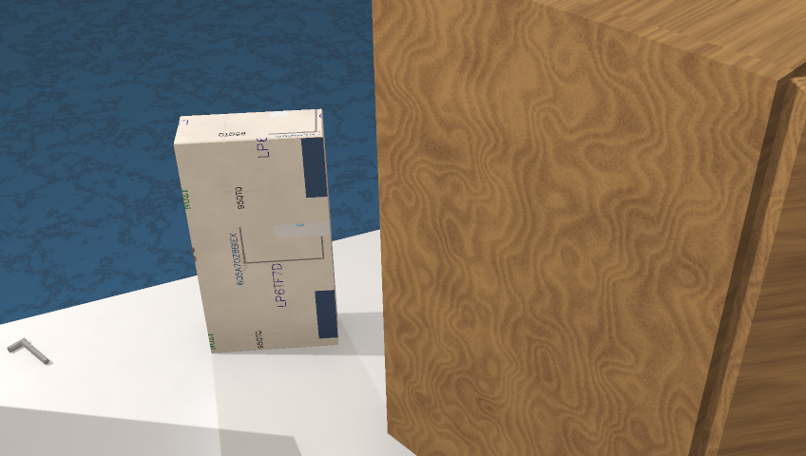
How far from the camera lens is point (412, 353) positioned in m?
0.558

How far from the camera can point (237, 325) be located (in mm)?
678

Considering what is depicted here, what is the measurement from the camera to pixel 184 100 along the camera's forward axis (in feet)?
9.390

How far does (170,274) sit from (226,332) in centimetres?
151.5

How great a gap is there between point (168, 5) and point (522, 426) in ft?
10.823

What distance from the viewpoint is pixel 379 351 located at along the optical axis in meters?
0.691

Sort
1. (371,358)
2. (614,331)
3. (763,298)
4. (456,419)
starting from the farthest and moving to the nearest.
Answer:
(371,358) → (456,419) → (614,331) → (763,298)

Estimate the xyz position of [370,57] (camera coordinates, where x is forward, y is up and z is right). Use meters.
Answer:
(3.099, 0.573, -0.110)

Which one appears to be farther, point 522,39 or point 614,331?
point 614,331

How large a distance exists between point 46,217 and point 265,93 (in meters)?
0.826

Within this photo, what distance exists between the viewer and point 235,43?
3.213 m

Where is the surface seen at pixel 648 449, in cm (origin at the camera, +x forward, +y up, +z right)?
(43.9, -10.6, 11.7)

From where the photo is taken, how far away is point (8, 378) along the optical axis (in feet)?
2.209

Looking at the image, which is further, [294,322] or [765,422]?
[294,322]

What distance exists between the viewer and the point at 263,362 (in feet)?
2.241

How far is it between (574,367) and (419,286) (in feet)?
0.354

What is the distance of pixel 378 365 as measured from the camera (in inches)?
26.72
